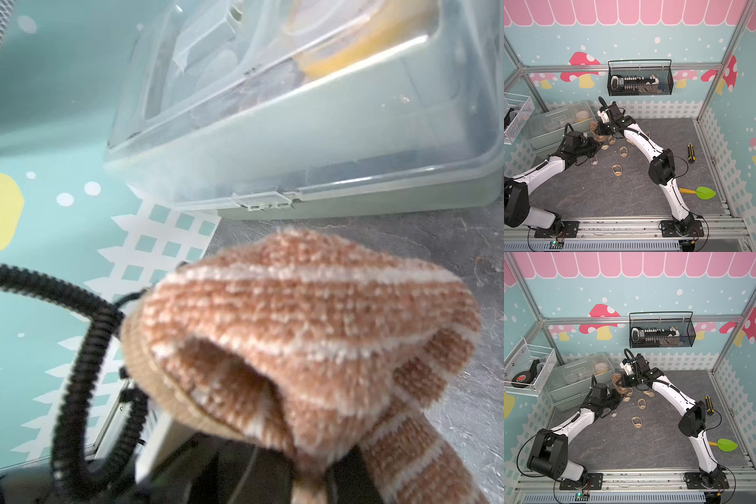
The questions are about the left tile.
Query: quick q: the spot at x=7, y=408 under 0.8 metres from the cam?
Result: yes
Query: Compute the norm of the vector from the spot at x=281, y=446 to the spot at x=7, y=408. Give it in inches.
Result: 28.4 inches
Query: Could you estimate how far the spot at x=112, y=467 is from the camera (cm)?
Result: 12.2 centimetres
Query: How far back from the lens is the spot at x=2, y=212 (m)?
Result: 0.466 metres
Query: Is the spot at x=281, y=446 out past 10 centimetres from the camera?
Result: no
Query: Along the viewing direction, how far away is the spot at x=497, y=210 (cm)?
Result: 20.3 centimetres
